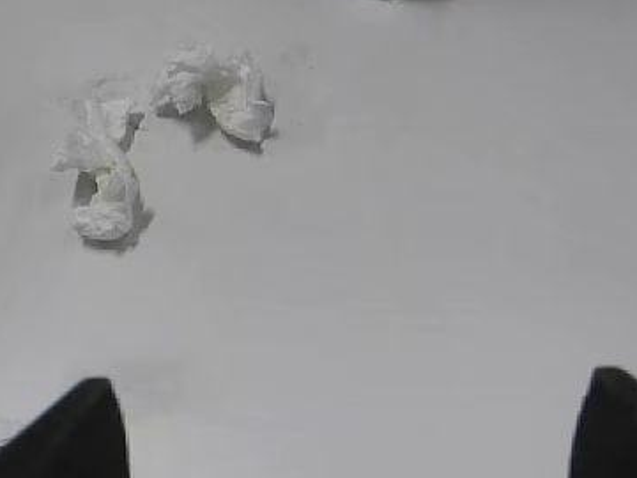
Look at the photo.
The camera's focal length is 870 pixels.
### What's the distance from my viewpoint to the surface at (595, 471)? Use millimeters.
109 mm

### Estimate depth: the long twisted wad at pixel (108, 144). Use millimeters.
468 mm

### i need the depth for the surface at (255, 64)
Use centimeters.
47.9 cm

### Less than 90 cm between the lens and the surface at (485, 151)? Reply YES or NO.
YES

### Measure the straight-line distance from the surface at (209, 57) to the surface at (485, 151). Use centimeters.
15.6 cm

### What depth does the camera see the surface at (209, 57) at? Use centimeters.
47.4 cm

